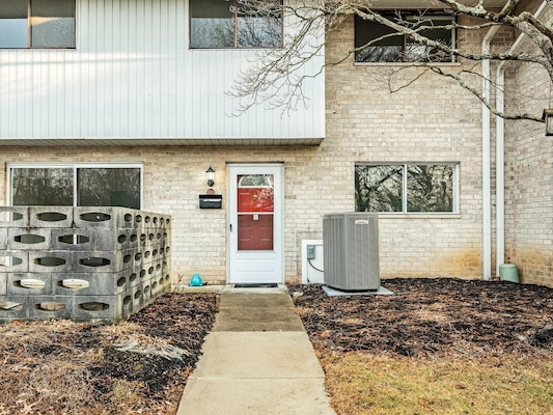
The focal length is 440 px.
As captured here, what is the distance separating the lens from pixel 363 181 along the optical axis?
29.1ft

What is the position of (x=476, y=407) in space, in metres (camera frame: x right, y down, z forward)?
(1.35, 1.35, 3.06)

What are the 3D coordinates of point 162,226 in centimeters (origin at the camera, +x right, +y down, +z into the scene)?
(-176, 30, 675)

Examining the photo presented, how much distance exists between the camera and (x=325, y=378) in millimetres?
3593

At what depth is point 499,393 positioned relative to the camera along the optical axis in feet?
10.8

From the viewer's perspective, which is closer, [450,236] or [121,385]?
[121,385]

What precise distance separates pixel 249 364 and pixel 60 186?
245 inches

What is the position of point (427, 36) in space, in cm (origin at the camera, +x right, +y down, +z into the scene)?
(309, -349, 919)

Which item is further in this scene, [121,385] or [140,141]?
[140,141]

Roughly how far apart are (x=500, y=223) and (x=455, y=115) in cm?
227

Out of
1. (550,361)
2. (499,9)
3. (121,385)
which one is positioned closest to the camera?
(121,385)

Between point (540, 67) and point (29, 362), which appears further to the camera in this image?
point (540, 67)

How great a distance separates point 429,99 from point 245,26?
3.82m

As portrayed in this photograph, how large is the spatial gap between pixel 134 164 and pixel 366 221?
14.8ft

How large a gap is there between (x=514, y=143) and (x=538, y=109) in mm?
973

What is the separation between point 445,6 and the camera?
848cm

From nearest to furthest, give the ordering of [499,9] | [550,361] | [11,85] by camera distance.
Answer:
[550,361] < [11,85] < [499,9]

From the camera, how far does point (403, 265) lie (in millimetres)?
8725

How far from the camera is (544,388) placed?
339 centimetres

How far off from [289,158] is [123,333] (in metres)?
5.15

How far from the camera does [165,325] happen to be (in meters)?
4.81

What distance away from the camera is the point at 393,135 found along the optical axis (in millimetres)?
8780

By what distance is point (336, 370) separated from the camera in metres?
3.69
